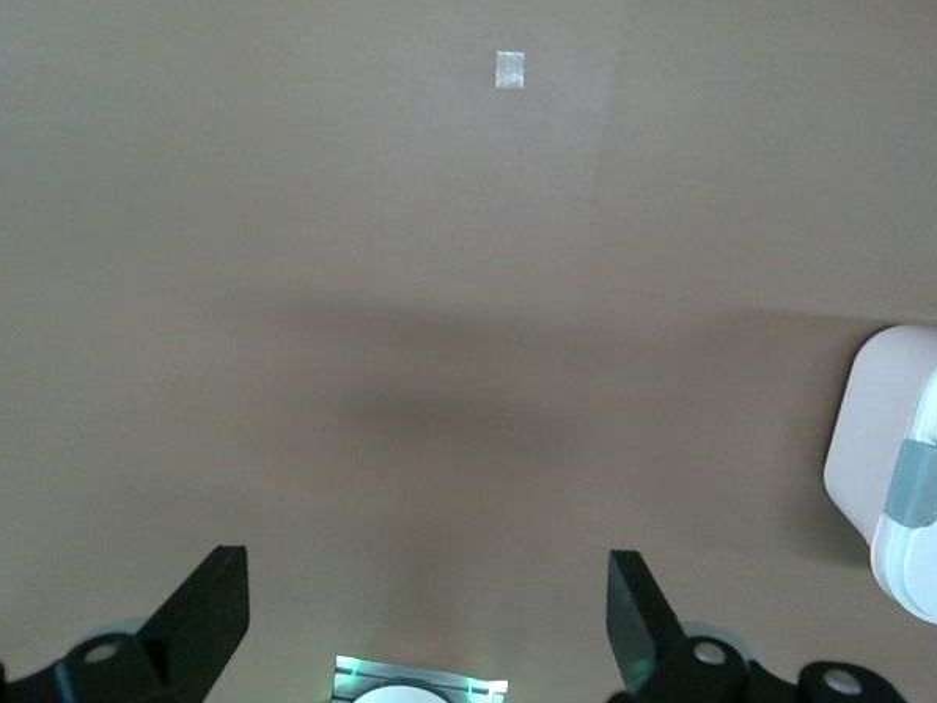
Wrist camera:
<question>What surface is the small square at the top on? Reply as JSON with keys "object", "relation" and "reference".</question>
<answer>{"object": "small shiny square", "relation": "on", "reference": "plain brownish-grey surface"}</answer>
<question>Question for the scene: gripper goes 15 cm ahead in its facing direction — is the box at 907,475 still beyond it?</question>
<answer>yep</answer>
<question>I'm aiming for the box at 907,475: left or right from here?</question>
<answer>right</answer>
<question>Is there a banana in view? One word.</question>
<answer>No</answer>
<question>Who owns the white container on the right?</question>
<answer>I can't tell from the photo who owns it.</answer>
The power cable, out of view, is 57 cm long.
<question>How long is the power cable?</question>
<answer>57 cm long</answer>
